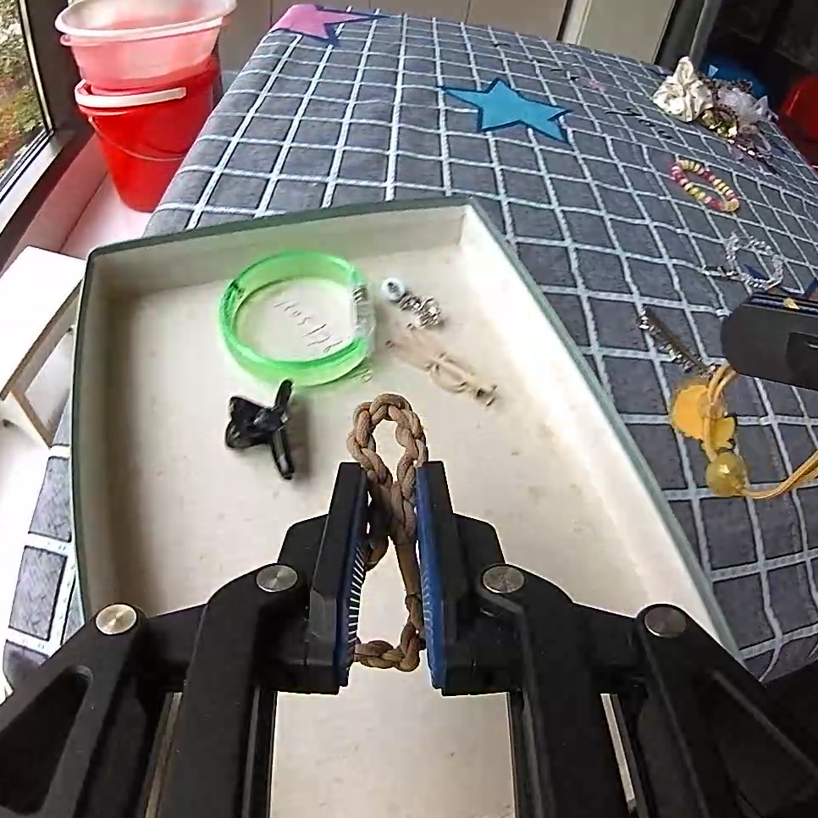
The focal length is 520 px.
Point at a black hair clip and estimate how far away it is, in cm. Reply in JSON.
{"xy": [252, 423], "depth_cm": 19.8}
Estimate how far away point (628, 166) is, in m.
0.411
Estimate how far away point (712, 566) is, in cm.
19.6
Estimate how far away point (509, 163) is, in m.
0.381
